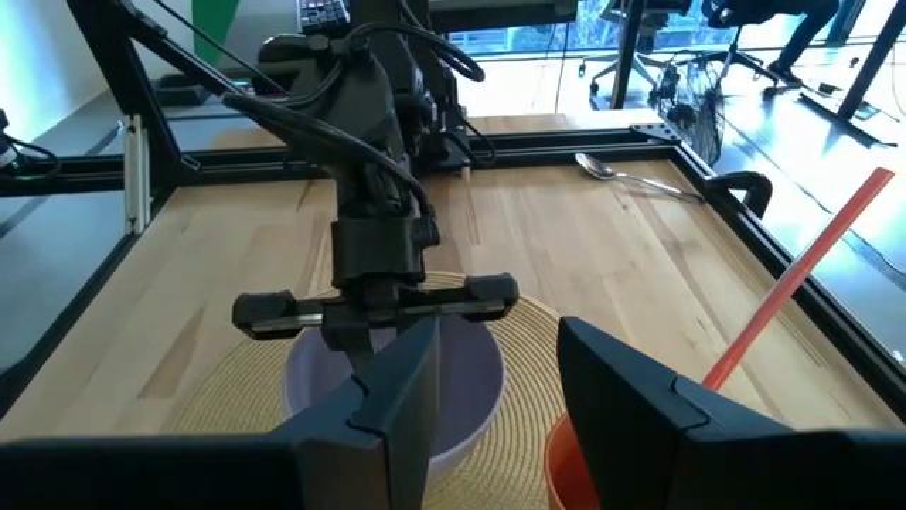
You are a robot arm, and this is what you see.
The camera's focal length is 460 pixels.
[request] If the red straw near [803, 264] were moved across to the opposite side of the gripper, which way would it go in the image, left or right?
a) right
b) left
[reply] b
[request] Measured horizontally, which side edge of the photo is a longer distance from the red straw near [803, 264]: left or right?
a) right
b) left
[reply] b
